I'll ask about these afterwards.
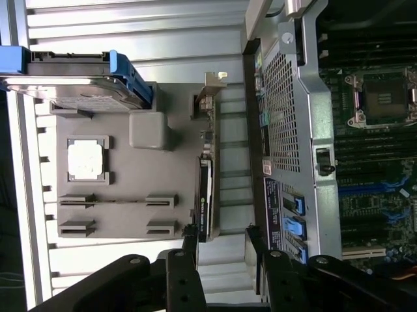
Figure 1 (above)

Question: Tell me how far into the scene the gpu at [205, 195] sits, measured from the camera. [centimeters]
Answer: 26.8

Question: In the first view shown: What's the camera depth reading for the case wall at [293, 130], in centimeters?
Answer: 21.7

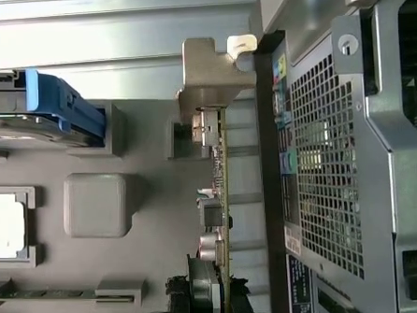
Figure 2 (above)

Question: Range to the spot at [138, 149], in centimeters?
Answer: 29.9

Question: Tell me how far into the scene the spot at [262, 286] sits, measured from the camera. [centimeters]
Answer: 30.7

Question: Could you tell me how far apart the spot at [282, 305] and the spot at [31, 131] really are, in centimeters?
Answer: 23.0

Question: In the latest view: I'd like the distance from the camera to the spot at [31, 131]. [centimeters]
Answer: 16.7

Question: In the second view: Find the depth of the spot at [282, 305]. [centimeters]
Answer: 29.1

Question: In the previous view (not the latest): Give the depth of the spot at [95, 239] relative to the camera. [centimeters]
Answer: 34.9

